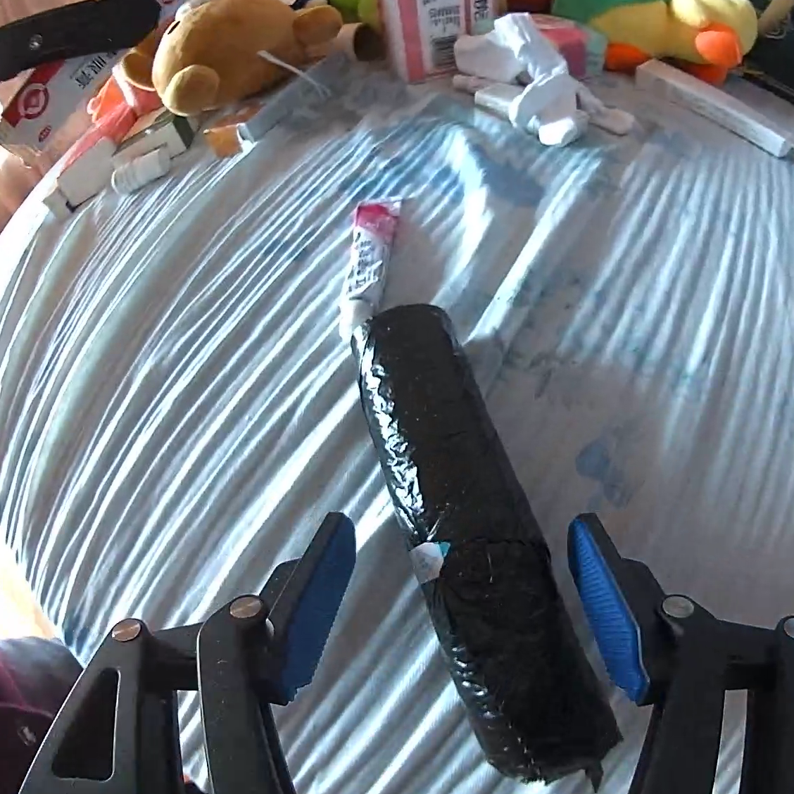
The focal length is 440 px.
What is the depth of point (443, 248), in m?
0.185
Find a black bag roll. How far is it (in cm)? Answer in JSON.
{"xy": [542, 719], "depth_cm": 7.9}
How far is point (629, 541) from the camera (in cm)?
13.0
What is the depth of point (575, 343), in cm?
16.1
